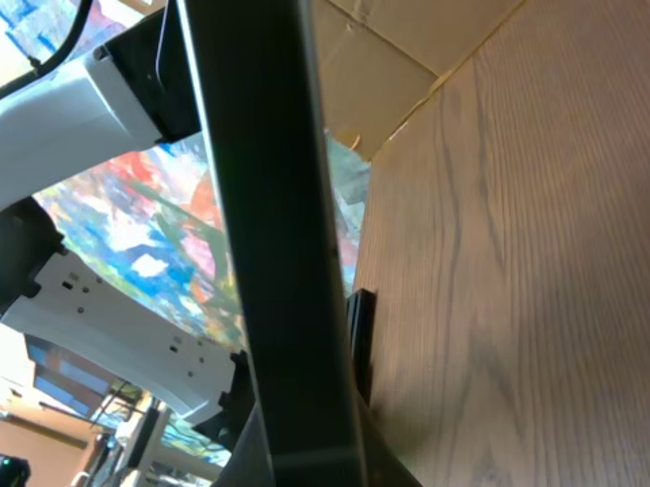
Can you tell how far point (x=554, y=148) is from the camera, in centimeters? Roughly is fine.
43 centimeters
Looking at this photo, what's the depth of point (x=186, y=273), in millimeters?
1363 millimeters
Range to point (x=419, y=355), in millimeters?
462 millimeters
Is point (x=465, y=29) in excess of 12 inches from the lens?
yes
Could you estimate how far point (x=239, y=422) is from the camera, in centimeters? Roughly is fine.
7 centimeters
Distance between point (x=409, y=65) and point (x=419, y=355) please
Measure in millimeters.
489 millimeters
